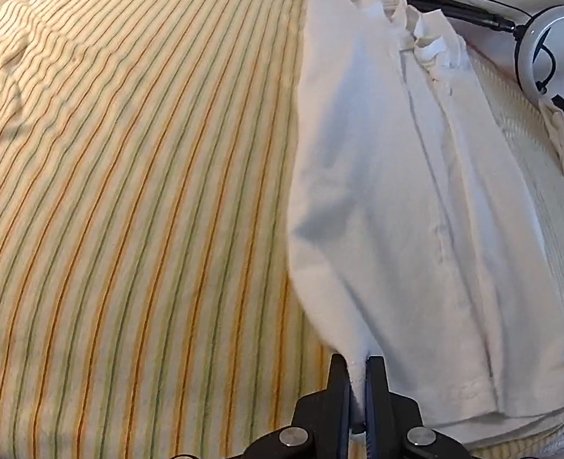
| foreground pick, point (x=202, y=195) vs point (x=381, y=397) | point (x=381, y=397) |
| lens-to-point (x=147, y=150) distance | 16.0 cm |
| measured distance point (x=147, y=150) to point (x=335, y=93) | 11.7 cm |
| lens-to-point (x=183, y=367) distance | 12.1 cm |
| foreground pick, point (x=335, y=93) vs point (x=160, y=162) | point (x=160, y=162) |
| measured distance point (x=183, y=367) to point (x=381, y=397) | 7.3 cm |
